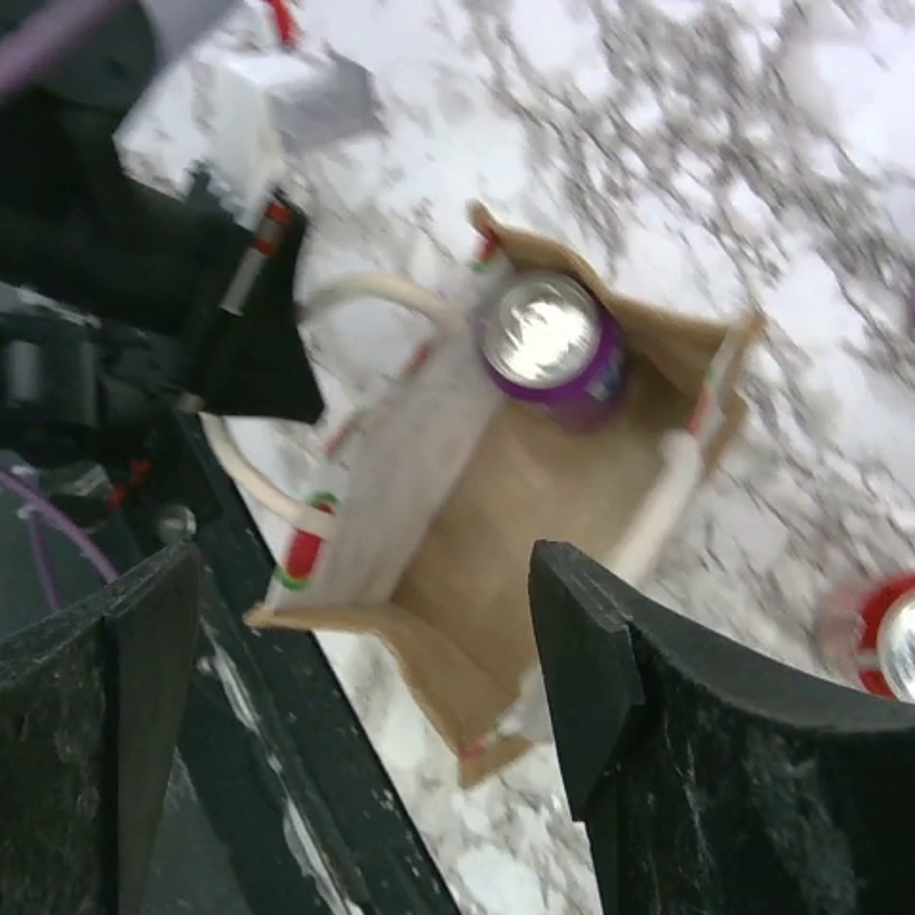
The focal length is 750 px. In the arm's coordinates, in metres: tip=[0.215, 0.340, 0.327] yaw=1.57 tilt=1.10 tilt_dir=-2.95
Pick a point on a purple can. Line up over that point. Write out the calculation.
Purple can: pixel (551, 347)
Where the gripper would land: (567, 584)
Error right in the image ≈ 0.013 m (measured parallel to the ground, though from here the point appears left of the landing spot)
Error up in the image ≈ 0.105 m
Image right, in the arm's axes = (cos(yaw), sin(yaw)) = (cos(1.57), sin(1.57)) = (0.001, 1.000)
Image up, in the arm's axes = (-sin(yaw), cos(yaw)) = (-1.000, 0.001)
Move = error right × image right + error up × image up = 0.013 × (0.001, 1.000) + 0.105 × (-1.000, 0.001) = (-0.105, 0.013) m
Goal = tip + move = (0.215, 0.340) + (-0.105, 0.013) = (0.110, 0.353) m
Length of the move = √((-0.105)² + 0.013²) = 0.106 m
Lined up before the move (within 0.02 m)? 0.106 ≥ 0.02, so no
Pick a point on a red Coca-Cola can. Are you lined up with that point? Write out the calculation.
Red Coca-Cola can: pixel (912, 637)
Where the gripper would land: (567, 584)
Error right in the image ≈ 0.144 m
Error up in the image ≈ -0.025 m
Image right, in the arm's axes = (cos(yaw), sin(yaw)) = (cos(1.57), sin(1.57)) = (0.001, 1.000)
Image up, in the arm's axes = (-sin(yaw), cos(yaw)) = (-1.000, 0.001)
Move = error right × image right + error up × image up = 0.144 × (0.001, 1.000) + (-0.025) × (-1.000, 0.001) = (0.025, 0.144) m
Goal = tip + move = (0.215, 0.340) + (0.025, 0.144) = (0.240, 0.484) m
Length of the move = √(0.025² + 0.144²) = 0.146 m
Lined up (within 0.02 m)? 0.146 ≥ 0.02, so no
